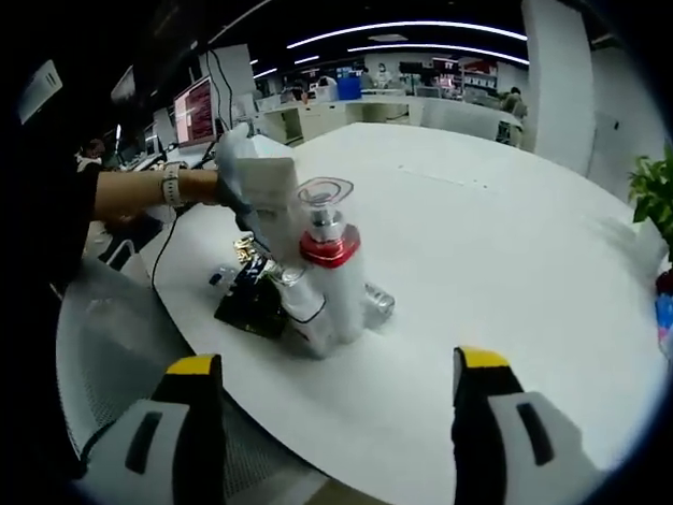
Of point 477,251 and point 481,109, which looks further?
point 481,109

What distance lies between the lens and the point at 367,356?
21.5cm

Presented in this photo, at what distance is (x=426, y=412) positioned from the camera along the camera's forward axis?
15.9cm

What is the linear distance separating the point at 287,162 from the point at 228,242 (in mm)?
325

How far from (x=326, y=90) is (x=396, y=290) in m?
3.013

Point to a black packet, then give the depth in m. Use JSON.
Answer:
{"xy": [252, 303], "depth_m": 0.282}

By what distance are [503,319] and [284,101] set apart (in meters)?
4.429

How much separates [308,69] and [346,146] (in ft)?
18.404

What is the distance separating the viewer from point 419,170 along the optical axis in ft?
1.733

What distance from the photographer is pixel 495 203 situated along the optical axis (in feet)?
1.263

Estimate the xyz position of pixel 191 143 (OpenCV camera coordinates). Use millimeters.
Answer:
(-508, -384, 609)

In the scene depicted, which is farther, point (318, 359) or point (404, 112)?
point (404, 112)

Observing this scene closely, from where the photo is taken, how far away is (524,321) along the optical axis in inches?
7.78

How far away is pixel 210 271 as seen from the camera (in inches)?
13.78

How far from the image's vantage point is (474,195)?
0.414 meters

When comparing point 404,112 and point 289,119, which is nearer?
point 289,119

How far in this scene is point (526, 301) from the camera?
21.6 centimetres

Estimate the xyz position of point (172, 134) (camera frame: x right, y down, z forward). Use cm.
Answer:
(-365.5, -263.3, 354.5)
